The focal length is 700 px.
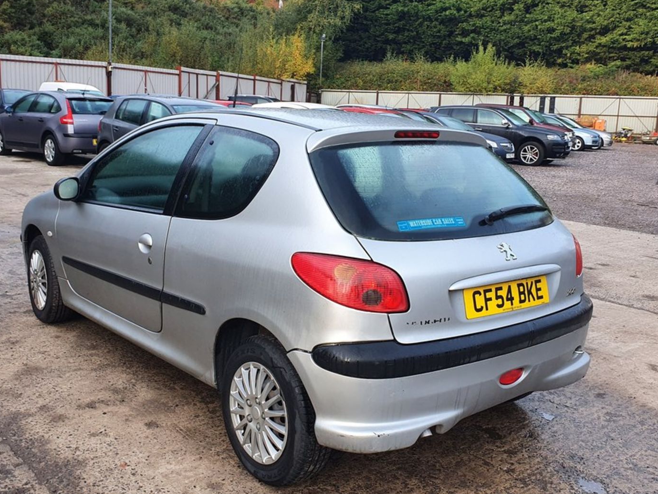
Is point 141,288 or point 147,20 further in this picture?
point 147,20

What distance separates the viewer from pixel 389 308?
2595mm

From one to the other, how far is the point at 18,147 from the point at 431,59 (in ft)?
158

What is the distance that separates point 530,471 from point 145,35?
45941 millimetres

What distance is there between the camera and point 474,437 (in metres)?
3.50

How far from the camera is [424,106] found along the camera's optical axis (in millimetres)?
46403

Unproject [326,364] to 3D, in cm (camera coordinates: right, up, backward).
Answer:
(-1, -44, -259)

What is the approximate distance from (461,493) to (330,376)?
2.90 ft

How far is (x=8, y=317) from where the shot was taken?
4.89 m

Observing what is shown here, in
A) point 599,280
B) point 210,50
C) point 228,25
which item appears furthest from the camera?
point 228,25

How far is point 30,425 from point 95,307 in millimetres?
939

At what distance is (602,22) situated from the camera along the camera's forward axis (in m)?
52.0

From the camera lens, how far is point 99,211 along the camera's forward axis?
4.03 meters

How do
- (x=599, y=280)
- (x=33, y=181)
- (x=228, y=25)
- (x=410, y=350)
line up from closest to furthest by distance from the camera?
(x=410, y=350)
(x=599, y=280)
(x=33, y=181)
(x=228, y=25)

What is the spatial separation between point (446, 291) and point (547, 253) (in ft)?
2.18

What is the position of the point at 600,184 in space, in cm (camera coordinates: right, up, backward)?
(597, 137, -1580)

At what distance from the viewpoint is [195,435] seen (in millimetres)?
3379

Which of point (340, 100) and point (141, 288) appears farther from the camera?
point (340, 100)

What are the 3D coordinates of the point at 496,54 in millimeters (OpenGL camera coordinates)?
(13353, 15361, -57068)

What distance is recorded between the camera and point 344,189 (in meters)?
2.84

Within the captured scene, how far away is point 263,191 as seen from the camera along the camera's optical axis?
3.04 meters

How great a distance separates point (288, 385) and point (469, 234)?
961 millimetres

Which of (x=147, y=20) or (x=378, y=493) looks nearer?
(x=378, y=493)
